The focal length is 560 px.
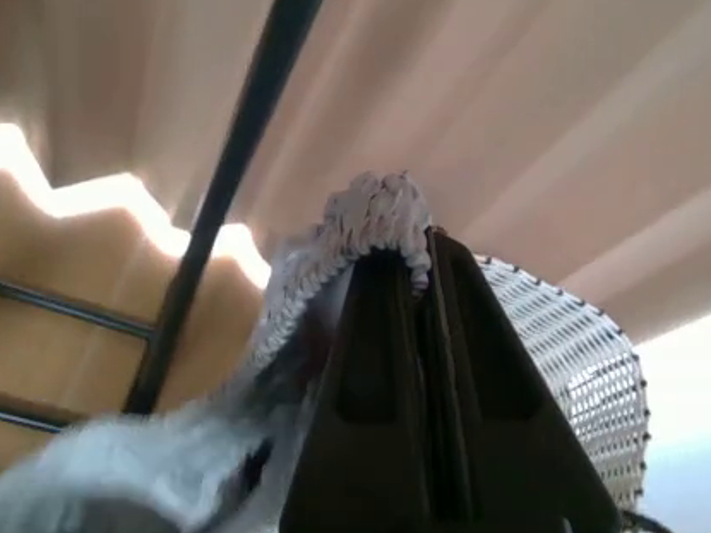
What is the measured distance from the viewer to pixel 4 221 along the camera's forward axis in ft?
2.52

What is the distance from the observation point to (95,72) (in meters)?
0.67

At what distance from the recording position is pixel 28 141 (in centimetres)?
78.9

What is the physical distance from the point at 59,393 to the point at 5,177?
319 mm

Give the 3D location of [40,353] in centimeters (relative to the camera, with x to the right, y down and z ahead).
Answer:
(-40.6, 11.3, 72.5)

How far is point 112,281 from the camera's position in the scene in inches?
31.42

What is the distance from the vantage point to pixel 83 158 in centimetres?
80.1

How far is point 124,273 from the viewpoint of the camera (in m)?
0.81

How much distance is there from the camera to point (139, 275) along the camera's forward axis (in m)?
0.82

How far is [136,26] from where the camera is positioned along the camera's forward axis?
609 mm

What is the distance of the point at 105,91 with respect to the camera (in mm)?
696

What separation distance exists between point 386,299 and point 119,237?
79.3 cm

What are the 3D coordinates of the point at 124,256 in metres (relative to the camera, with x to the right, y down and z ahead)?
(-0.335, -0.015, 0.816)

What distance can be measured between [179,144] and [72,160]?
177 mm

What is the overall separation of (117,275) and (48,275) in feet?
0.28

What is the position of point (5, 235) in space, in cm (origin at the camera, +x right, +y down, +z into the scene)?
(-47.3, -4.2, 76.2)

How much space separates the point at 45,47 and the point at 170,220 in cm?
29.1

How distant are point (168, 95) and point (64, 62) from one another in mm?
121
